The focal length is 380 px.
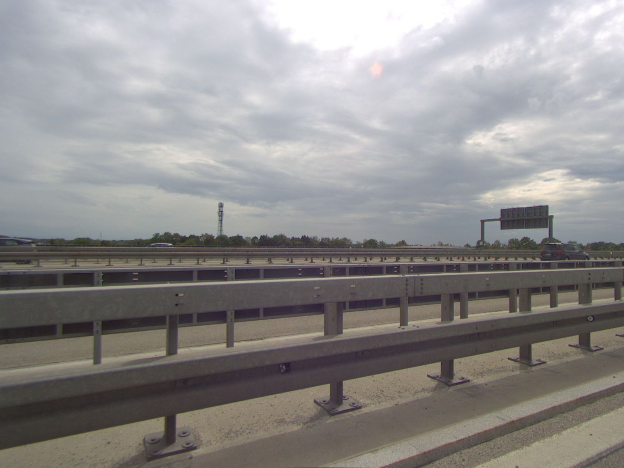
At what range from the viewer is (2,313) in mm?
7493

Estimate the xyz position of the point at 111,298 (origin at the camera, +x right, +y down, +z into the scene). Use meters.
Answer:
(-4.62, 1.44, 9.09)

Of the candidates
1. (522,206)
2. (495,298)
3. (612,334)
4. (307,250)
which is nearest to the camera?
(612,334)

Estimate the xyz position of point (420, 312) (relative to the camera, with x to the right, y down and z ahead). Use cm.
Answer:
(226, 158, 788)

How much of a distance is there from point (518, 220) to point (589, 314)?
7891 centimetres

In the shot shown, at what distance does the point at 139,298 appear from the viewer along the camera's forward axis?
927 centimetres

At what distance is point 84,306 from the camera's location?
8.34 metres

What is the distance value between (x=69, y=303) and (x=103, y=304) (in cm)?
83

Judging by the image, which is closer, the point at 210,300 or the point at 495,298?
the point at 210,300

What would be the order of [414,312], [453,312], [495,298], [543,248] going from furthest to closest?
[543,248] > [495,298] > [414,312] > [453,312]

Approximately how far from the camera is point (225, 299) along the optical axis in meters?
9.29

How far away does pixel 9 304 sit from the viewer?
8.26 meters

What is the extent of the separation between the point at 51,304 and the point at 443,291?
832cm

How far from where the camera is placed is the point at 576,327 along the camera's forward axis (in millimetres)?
4308

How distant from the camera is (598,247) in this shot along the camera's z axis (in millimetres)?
39148

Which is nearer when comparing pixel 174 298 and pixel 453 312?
pixel 453 312

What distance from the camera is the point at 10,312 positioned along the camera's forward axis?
24.7ft

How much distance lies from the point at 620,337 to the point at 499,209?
8016cm

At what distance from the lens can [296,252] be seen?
2266 cm

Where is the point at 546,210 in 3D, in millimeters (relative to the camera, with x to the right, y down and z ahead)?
(42952, -4077, 68196)

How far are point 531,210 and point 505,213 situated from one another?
5.19 m

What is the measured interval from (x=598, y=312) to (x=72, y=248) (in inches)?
867

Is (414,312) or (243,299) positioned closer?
(414,312)
